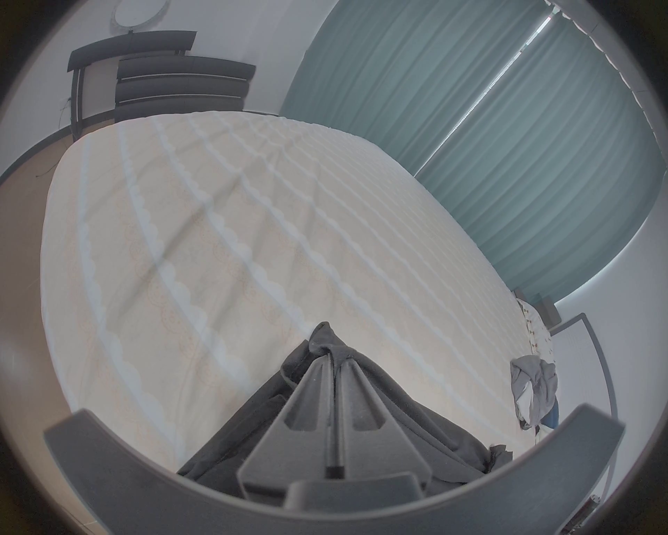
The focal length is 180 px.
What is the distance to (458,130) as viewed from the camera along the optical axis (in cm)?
91.7

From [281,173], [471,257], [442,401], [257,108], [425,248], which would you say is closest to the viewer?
[442,401]

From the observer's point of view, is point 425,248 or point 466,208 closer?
point 425,248

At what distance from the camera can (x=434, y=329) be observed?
277 millimetres

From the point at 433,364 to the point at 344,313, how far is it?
6.65 inches

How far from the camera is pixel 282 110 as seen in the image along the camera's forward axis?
1611 millimetres

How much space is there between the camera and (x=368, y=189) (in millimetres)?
463

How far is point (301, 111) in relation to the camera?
4.946 ft

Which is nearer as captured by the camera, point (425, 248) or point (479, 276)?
point (425, 248)

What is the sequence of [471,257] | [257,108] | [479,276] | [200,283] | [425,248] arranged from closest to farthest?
[200,283] < [425,248] < [479,276] < [471,257] < [257,108]

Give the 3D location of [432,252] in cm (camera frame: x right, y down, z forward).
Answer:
(26.1, -4.0, 44.1)

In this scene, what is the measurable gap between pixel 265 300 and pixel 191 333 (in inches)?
2.94

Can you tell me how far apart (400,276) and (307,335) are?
20.3 cm

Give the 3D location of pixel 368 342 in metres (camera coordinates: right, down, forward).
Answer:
(0.041, 0.089, 0.204)

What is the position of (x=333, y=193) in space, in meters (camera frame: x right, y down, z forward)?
(0.000, -0.153, 0.355)

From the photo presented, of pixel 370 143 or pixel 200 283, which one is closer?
pixel 200 283

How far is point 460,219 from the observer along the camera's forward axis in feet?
3.956

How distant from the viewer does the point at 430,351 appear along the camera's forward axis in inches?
9.62

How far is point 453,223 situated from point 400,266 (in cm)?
77.1

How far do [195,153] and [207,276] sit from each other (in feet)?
0.797

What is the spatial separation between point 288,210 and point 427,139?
1.403 m

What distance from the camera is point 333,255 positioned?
25.4 cm

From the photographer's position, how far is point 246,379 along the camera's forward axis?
0.412 feet
